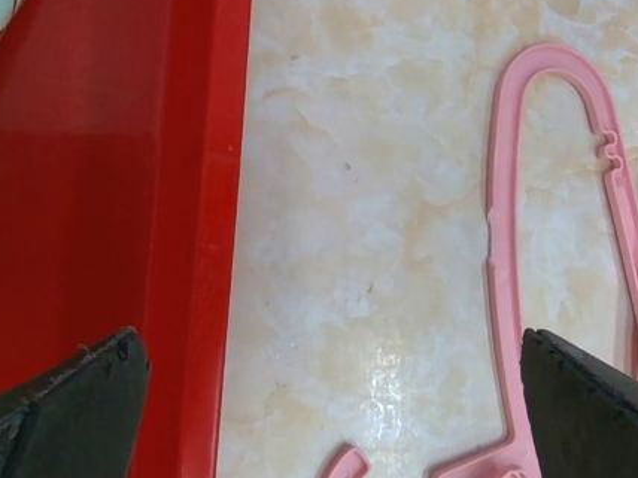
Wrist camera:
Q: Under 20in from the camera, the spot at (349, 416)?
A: Yes.
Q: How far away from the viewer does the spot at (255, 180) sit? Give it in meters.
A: 0.304m.
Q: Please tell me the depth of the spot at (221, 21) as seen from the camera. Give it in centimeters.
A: 22.5cm.
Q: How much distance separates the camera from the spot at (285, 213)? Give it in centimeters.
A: 30.7cm.
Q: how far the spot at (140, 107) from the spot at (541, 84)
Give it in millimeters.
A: 219mm.
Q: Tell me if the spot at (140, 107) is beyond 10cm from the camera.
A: Yes.
